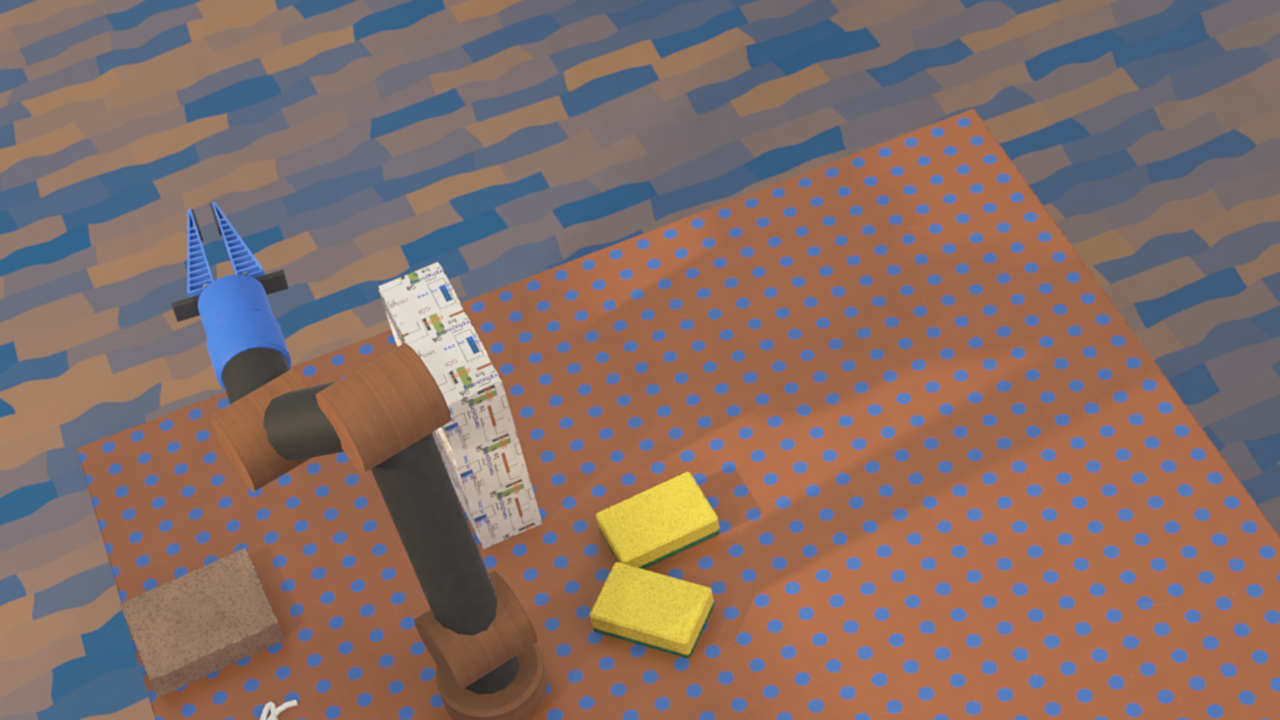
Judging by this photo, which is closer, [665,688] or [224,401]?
[665,688]

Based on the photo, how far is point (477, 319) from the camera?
236.1 cm

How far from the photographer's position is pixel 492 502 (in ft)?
7.015

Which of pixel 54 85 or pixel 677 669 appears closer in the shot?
pixel 677 669

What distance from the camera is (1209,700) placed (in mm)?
1984

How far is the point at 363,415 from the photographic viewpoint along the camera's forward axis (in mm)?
1793

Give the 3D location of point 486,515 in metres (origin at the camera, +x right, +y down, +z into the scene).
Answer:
(-0.140, 0.141, 2.148)

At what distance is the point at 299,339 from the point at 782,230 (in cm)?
119.1

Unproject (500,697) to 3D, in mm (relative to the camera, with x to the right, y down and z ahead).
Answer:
(-120, 291, 2037)

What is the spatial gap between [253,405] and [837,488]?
56.7cm

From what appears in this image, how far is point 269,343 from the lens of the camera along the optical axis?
6.446ft

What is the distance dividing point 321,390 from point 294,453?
6.6 centimetres

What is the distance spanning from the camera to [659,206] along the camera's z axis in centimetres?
345.7

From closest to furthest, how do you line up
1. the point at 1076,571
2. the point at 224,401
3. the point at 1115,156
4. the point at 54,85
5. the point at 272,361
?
the point at 272,361 < the point at 1076,571 < the point at 224,401 < the point at 1115,156 < the point at 54,85

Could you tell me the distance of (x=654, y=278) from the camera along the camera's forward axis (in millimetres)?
2364

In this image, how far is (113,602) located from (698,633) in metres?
1.295

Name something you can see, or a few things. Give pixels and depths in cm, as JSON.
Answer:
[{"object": "box", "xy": [201, 622], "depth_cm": 213.6}]

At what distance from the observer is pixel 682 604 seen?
208.2 centimetres
